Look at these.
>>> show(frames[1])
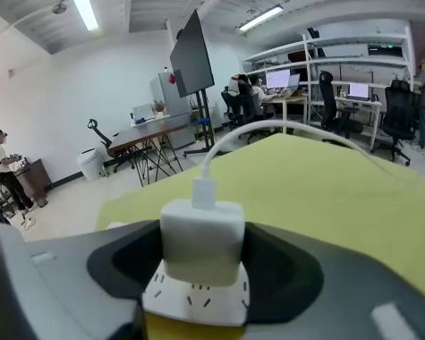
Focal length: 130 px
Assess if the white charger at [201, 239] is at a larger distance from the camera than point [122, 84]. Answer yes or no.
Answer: No.
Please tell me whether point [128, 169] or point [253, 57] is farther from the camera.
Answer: Point [253, 57], by depth.
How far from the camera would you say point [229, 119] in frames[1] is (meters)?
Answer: That's 3.25 meters.
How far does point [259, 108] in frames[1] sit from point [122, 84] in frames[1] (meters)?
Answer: Straight line: 2.62 meters.
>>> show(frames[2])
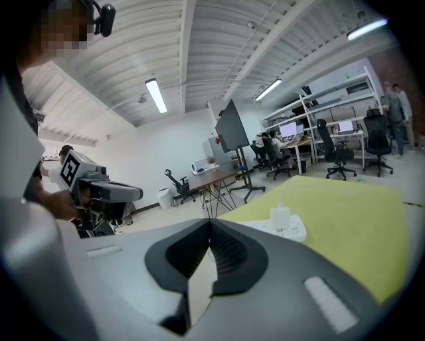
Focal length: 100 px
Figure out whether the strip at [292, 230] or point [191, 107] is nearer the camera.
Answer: The strip at [292, 230] is the nearer one.
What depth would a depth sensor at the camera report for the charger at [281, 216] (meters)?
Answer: That's 0.23 meters.
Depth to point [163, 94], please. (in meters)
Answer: Estimated at 1.99 meters.
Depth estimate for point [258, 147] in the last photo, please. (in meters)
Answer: Looks like 2.87 meters.
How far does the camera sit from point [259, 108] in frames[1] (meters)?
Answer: It's roughly 2.03 meters from the lens.
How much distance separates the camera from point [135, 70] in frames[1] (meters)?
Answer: It's 2.02 meters away.
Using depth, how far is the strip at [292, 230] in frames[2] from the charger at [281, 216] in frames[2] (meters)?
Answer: It's about 0.05 meters.
